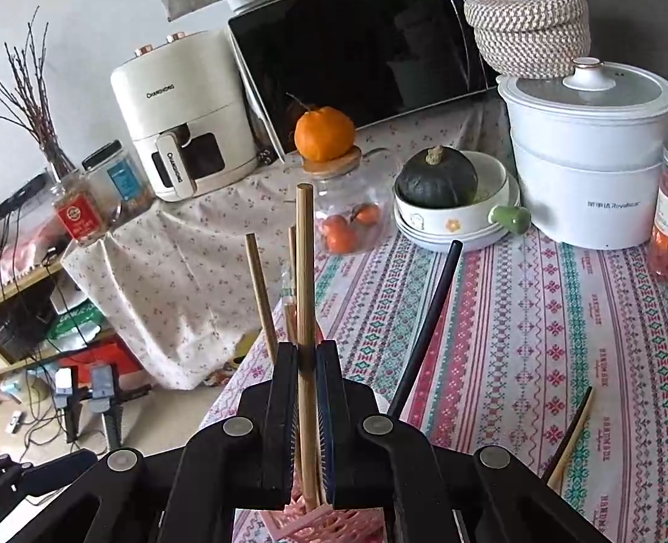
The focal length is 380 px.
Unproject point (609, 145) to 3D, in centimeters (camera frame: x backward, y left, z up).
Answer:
(-27.5, -26.7, 11.6)

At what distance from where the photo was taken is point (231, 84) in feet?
1.950

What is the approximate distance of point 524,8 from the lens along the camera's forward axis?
291 mm

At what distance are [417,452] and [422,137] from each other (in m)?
0.636

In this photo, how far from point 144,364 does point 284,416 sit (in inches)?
33.98

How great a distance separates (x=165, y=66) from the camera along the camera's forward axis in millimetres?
512

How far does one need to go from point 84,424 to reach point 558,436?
1097mm

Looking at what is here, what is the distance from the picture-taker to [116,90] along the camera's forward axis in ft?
1.785

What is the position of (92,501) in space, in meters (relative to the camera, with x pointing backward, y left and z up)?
(-0.051, 0.045, -0.045)

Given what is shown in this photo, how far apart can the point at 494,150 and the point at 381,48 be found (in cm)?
29.7

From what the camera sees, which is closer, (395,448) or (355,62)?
(395,448)

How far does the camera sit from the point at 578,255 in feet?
1.239

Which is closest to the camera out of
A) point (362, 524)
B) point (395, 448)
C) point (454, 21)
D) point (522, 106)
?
point (395, 448)

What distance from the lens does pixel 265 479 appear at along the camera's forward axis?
0.229ft

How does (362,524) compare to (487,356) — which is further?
(487,356)

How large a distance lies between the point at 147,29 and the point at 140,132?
0.323m

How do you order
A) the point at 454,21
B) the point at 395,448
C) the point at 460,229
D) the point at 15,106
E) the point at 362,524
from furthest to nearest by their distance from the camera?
the point at 15,106 → the point at 454,21 → the point at 460,229 → the point at 362,524 → the point at 395,448

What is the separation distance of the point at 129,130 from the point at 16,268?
493 mm

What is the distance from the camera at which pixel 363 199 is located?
52.6 cm

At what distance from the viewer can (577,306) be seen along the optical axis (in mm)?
331

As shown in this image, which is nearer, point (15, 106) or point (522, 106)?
point (522, 106)

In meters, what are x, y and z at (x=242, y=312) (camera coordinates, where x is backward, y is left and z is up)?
(-0.745, 0.183, -0.083)

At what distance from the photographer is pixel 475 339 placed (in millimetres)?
353
